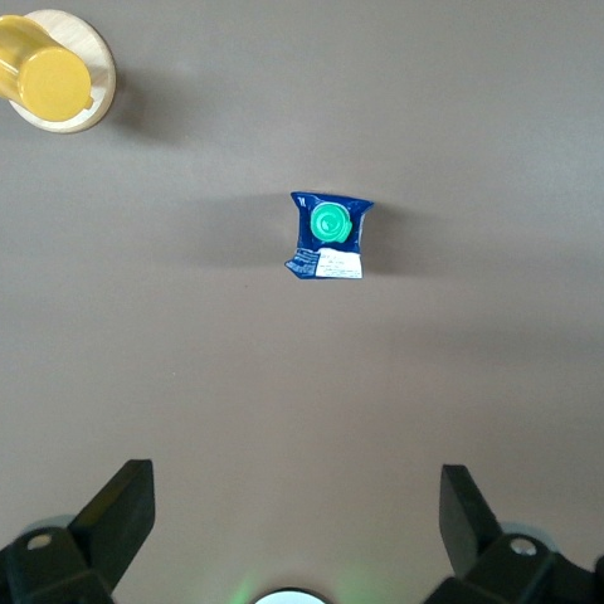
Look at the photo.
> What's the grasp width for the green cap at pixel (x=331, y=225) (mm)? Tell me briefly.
Best guess: 32 mm.
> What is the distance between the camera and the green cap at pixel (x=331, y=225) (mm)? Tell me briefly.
Somewhere near 405 mm.
